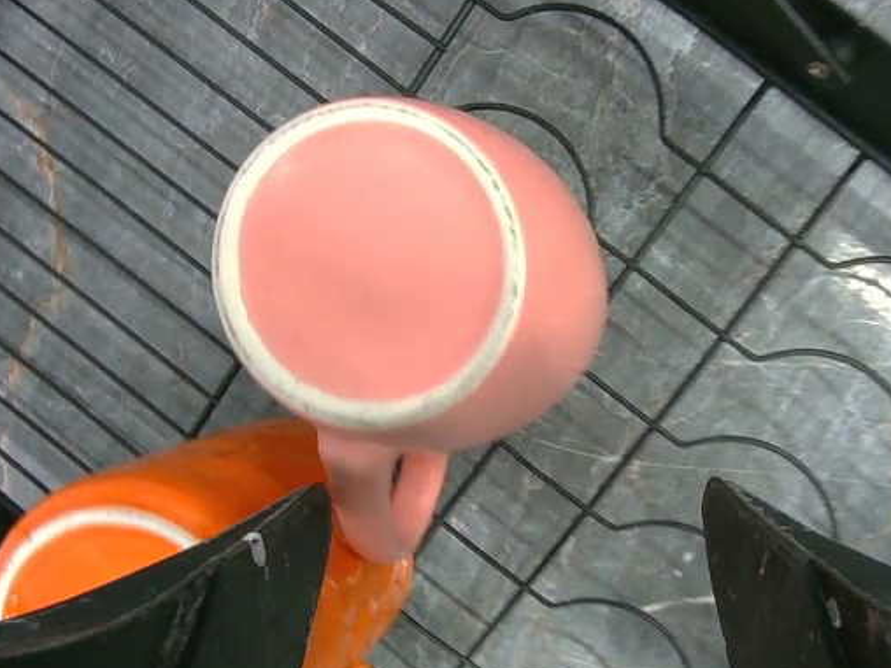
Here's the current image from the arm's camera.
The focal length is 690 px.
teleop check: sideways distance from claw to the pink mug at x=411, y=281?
Left by 1.8 cm.
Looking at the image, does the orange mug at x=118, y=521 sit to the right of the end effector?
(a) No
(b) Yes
a
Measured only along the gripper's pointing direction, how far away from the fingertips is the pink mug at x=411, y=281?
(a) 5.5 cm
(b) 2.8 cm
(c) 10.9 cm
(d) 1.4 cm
d
